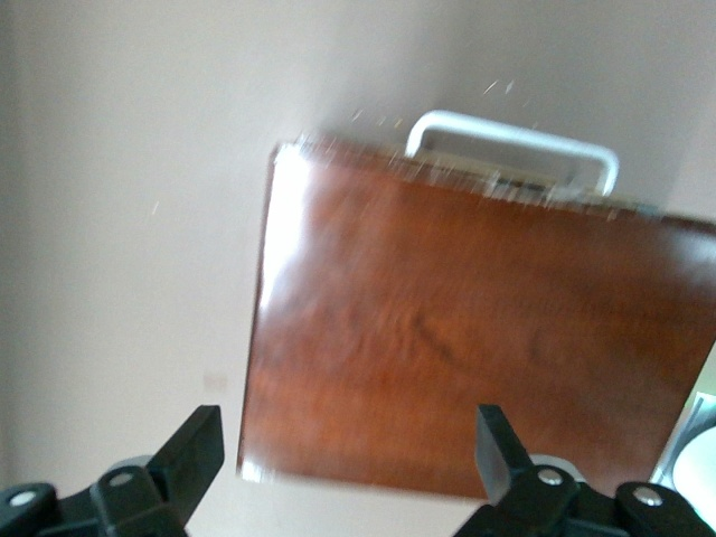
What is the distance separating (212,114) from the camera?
465mm

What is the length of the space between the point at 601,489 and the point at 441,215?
0.276 m

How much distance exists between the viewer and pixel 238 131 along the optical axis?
0.471m

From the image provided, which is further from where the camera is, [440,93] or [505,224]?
[440,93]

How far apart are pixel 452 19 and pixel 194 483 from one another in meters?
0.471

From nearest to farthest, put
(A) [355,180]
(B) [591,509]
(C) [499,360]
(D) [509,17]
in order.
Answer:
(B) [591,509] → (A) [355,180] → (C) [499,360] → (D) [509,17]

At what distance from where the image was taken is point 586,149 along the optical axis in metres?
0.481

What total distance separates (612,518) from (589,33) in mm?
497

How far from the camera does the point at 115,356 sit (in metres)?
0.546

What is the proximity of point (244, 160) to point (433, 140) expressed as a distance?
210mm

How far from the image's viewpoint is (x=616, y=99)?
46.6cm

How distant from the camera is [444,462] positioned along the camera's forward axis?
0.350m

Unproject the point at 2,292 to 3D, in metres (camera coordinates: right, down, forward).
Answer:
(-0.433, 0.023, 0.519)

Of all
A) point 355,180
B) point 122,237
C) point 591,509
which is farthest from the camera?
point 122,237

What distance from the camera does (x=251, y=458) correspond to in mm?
346

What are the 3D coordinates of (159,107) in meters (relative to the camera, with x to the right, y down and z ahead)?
(-0.217, -0.178, 0.462)

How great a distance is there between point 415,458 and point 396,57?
38.8cm

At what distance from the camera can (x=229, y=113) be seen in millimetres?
465

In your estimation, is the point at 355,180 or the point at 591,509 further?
the point at 355,180

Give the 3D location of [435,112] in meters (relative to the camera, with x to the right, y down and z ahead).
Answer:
(0.080, -0.172, 0.463)

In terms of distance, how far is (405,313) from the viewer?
310 mm

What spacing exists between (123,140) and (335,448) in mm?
393

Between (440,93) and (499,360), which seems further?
(440,93)
